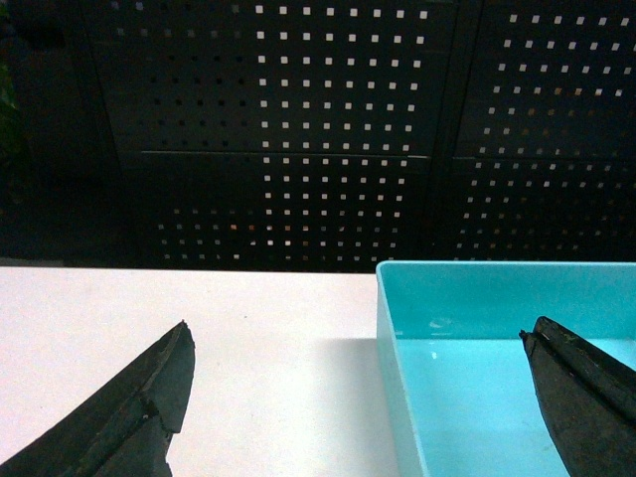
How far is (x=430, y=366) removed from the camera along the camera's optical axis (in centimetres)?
39.7

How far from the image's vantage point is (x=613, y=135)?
72.9 cm

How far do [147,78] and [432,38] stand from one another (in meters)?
0.462

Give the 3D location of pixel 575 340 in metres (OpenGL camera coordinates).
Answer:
(0.056, -0.021, -0.091)

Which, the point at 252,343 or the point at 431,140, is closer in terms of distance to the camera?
the point at 252,343

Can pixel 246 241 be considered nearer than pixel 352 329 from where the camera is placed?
No

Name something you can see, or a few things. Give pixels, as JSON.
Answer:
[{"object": "turquoise tub", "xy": [497, 369]}]

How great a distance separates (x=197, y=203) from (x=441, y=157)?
463mm

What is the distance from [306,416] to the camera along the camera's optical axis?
0.355 m

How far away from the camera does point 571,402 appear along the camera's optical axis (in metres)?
0.083

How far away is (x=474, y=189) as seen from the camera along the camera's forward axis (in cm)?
75.8

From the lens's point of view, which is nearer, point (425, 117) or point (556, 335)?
point (556, 335)

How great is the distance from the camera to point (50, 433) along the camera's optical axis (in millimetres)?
65

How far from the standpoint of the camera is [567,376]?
3.29 inches

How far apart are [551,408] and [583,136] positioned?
82.0 centimetres

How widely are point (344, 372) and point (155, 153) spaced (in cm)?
54.1

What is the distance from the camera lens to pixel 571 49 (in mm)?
655

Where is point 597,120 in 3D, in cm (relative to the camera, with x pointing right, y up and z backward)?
(49.0, 23.1, -72.6)
